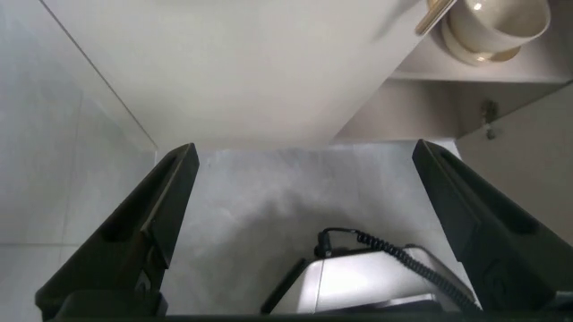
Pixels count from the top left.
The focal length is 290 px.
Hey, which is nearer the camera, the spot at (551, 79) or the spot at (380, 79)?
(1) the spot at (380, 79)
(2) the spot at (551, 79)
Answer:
1
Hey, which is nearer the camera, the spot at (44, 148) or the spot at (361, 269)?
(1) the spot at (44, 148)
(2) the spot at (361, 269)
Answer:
1
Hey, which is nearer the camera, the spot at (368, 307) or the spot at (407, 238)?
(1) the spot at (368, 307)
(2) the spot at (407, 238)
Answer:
1
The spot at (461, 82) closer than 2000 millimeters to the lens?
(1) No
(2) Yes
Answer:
2
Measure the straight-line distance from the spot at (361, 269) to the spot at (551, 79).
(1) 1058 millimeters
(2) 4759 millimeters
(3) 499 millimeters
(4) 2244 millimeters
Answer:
3
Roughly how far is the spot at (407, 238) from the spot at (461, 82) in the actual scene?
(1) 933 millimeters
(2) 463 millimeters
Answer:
2
